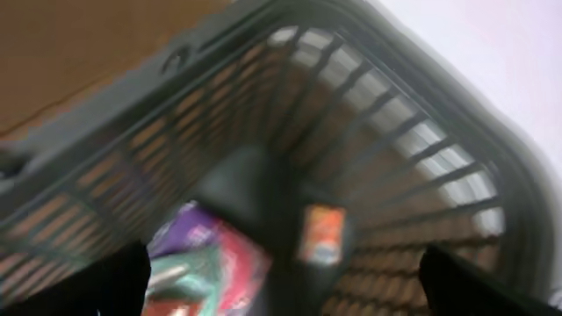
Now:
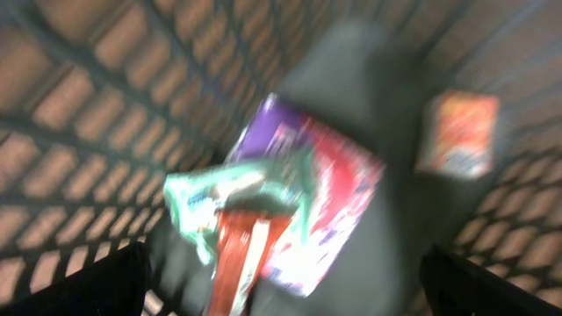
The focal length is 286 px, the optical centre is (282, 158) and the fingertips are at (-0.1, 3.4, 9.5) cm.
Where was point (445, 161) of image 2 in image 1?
[312, 253]
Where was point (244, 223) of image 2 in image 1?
[168, 308]
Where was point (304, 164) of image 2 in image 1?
[215, 258]
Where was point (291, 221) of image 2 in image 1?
[203, 305]
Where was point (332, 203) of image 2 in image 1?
[234, 288]
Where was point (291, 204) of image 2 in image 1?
[205, 291]
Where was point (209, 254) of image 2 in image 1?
out of view
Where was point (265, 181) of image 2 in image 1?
[186, 273]
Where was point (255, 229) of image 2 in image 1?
[176, 313]
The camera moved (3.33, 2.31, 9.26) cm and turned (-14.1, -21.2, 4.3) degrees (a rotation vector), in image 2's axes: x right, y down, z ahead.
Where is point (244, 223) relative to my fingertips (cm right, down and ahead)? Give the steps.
In image 1: (168, 308)
Lens distortion: small
Without the rotation = (168, 308) rotated by (14.1, 21.2, -4.3) degrees = (292, 223)
Disparity in x = 292 - 244 = 48 px
Pixels from centre = 292 - 282 = 10 px
Depth = (focal length × move right - pixels from centre × move ahead) / disparity = (286 × 3.33 - 10 × 9.26) / 48 = (952.38 - 92.6) / 48 = 859.78 / 48 = 17.9 cm
Right of the camera = (x - centre x) × depth / focal length = (244 - 282) × 17.9 / 286 = -2.4 cm
Down from the camera = (y - centre y) × depth / focal length = (223 - 158) × 17.9 / 286 = 4.1 cm
Offset = (right, down, depth) - fingertips = (-2.4, 4.1, 17.9) - (-0.1, 3.4, 9.5) = (-2.3, 0.7, 8.4) cm
Would the fingertips close on that exact spot? no
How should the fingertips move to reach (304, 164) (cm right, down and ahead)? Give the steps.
In image 1: (215, 258)
Lens distortion: small
Without the rotation = (215, 258) rotated by (14.1, 21.2, -4.3) degrees = (328, 183)
Disparity in x = 328 - 304 = 24 px
Pixels from centre = 328 - 282 = 46 px
Depth = (focal length × move right - pixels from centre × move ahead) / disparity = (286 × 3.33 - 46 × 9.26) / 24 = (952.38 - 425.96) / 24 = 526.42 / 24 = 21.9 cm
Right of the camera = (x - centre x) × depth / focal length = (304 - 282) × 21.9 / 286 = 1.7 cm
Down from the camera = (y - centre y) × depth / focal length = (164 - 158) × 21.9 / 286 = 0.5 cm
Offset = (right, down, depth) - fingertips = (1.7, 0.5, 21.9) - (-0.1, 3.4, 9.5) = (1.8, -2.9, 12.4) cm
Would the fingertips close on that exact spot? no
